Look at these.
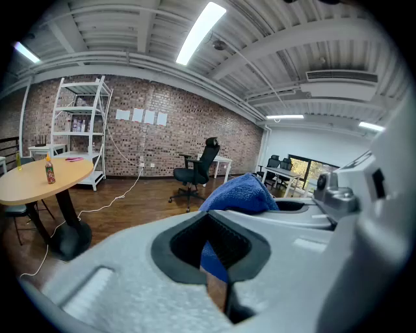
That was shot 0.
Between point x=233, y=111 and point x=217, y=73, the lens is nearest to point x=217, y=73.
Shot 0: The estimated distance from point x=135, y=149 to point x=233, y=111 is 10.8 feet.
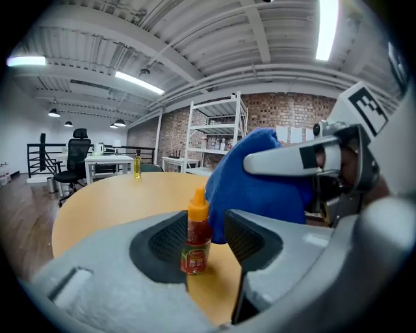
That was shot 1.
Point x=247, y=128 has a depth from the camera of 6.1 feet.
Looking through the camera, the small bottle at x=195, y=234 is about 0.4 feet away.
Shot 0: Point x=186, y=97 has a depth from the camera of 7.4 feet.
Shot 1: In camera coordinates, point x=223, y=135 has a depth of 7.0 feet.
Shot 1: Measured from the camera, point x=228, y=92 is 6.7 feet away.
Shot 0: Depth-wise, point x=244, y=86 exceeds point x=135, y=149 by 1.3 feet.
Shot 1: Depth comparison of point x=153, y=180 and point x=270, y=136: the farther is point x=153, y=180.
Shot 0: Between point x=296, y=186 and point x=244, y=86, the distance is 11.6 feet.
